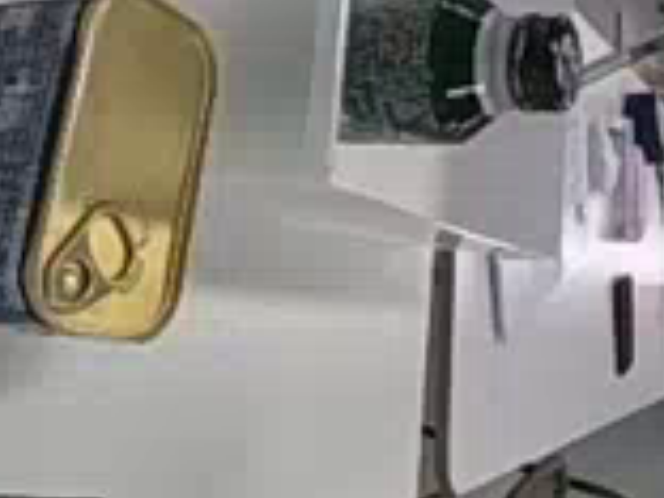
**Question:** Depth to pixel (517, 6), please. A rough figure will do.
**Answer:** 0.55 m

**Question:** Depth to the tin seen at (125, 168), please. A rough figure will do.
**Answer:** 0.29 m

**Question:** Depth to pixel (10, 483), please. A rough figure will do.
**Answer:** 0.32 m

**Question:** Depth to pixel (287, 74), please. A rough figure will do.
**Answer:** 0.31 m

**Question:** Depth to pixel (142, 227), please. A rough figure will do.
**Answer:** 0.29 m

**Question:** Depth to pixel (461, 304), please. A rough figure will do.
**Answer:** 0.89 m

